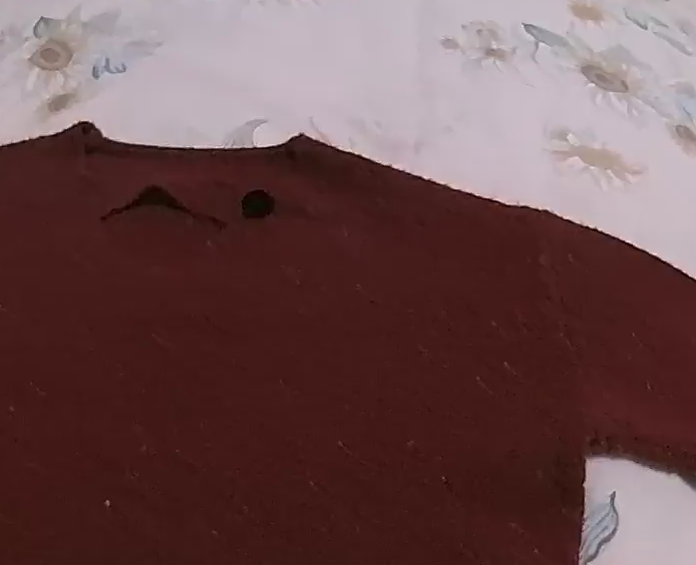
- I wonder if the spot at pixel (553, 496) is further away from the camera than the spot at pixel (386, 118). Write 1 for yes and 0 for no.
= 0
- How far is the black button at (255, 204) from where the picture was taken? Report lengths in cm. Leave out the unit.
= 39.1
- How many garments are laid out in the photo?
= One
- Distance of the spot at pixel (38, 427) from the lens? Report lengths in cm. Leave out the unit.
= 29.1
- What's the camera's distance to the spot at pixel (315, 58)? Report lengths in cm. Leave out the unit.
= 54.2
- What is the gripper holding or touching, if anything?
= Nothing visible; no gripper in view
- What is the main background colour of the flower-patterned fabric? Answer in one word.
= White
